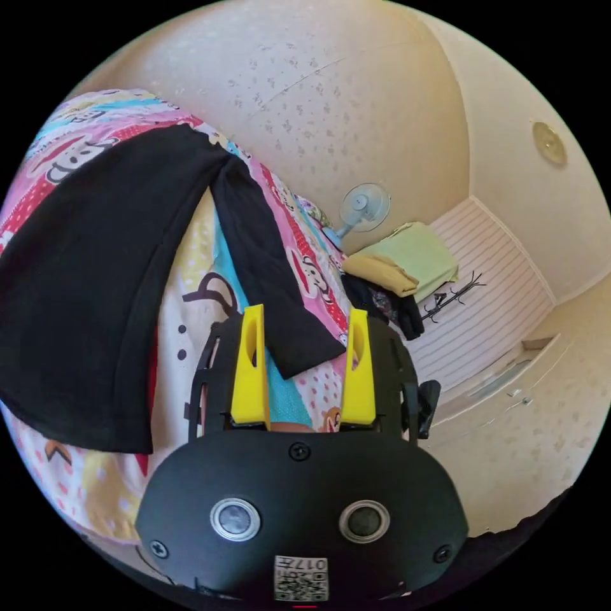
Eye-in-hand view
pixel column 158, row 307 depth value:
6.3in.
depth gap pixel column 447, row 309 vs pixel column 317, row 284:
59.1in.
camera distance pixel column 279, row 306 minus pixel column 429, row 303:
-72.8in.
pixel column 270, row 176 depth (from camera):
49.5in.
